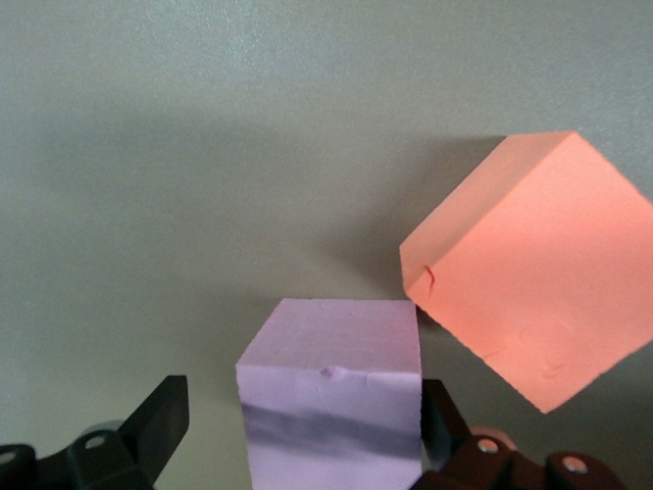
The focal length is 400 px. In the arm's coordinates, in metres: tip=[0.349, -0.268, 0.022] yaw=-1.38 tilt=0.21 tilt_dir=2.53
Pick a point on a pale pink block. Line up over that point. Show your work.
Pale pink block: at (332, 402)
Going straight down, the gripper lands at: (304, 398)
Offset right in the picture ≈ 0.016 m
Offset up in the picture ≈ 0.020 m
Picture right, in the arm's axes = (cos(yaw), sin(yaw)) = (cos(-1.38), sin(-1.38)) = (0.190, -0.982)
Picture up, in the arm's axes = (-sin(yaw), cos(yaw)) = (0.982, 0.190)
Move = offset right × picture right + offset up × picture up = 0.016 × (0.190, -0.982) + 0.020 × (0.982, 0.190) = (0.023, -0.012) m
Target = tip + move = (0.349, -0.268) + (0.023, -0.012) = (0.372, -0.280) m
Length of the move = √(0.023² + (-0.012)²) = 0.026 m
Already lined up (within 0.02 m)? 0.026 ≥ 0.02, so no
